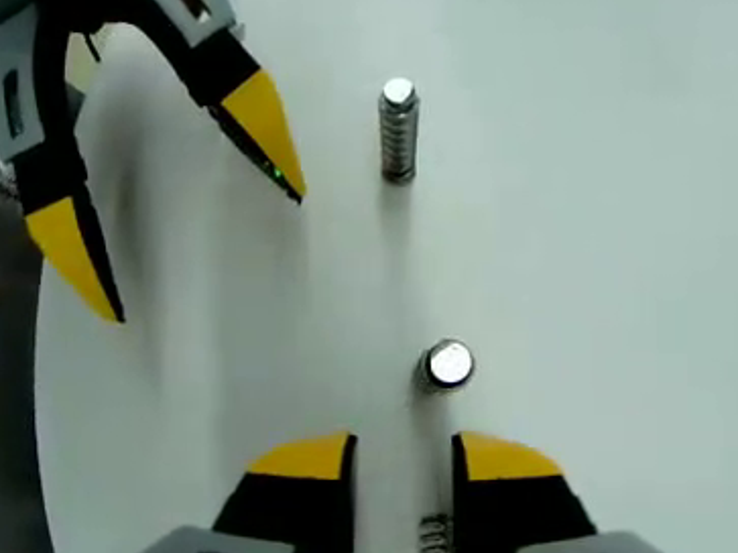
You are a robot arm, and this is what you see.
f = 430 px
The camera sees the spot at pixel (395, 230) at a depth of 7.5 inches.
The photo places the table at pixel (663, 242) at a depth of 7.1 inches.
The camera sees the spot at pixel (714, 535) at a depth of 5.2 inches.
By my estimate, the spot at pixel (566, 405) is 6.4 inches from the camera.
